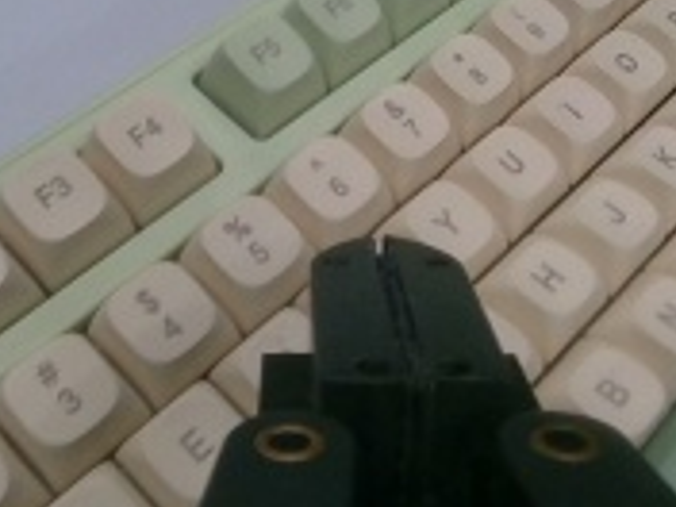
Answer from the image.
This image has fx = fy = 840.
**How far is the keyboard @ (55, 213) from where the picture was taken?
A: 7.5 centimetres
B: 13.2 centimetres**
B

**What depth does the camera see the surface at (562, 347) at?
A: 22.8 centimetres
B: 14.0 centimetres**
B

**Which is at a greater distance from the camera, the surface at (501, 86) or the surface at (524, 482)?
A: the surface at (524, 482)
B: the surface at (501, 86)**
B

**Which of these two is further from the camera: the surface at (535, 55), the surface at (236, 293)?
A: the surface at (236, 293)
B: the surface at (535, 55)**
B

**Depth to the surface at (170, 205), please.
A: 14.5 centimetres
B: 28.9 centimetres
C: 57.5 centimetres**
A

